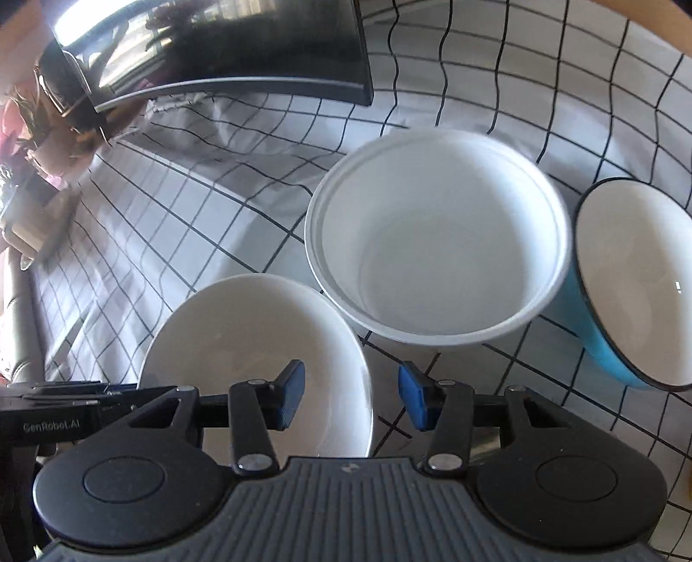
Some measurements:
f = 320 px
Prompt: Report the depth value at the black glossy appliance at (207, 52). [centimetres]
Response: 23.0

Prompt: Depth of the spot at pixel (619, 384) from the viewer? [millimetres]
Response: 163

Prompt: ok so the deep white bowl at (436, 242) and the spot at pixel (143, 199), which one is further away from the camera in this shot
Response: spot at pixel (143, 199)

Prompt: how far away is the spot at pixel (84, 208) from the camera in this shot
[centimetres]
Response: 39.5

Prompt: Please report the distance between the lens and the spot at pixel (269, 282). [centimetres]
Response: 18.4

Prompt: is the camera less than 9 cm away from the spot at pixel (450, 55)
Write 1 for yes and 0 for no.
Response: 0

